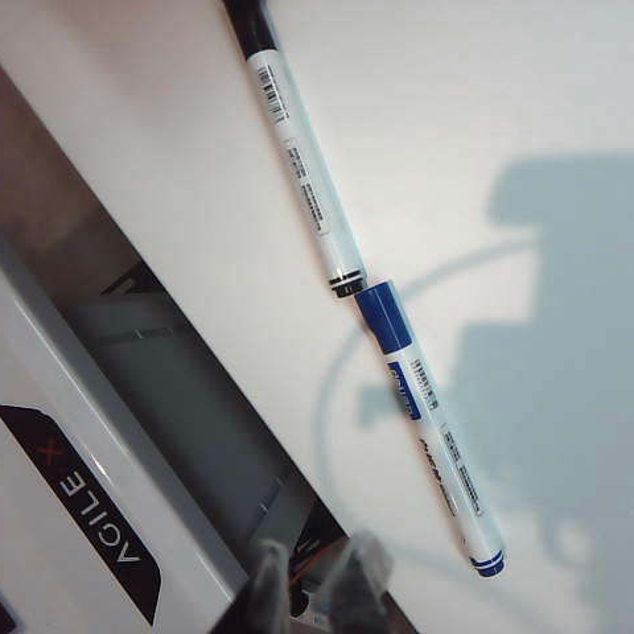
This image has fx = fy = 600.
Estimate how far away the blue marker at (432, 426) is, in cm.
28.3
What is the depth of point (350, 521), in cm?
30.2
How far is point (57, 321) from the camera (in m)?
0.34
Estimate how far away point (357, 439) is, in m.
0.29
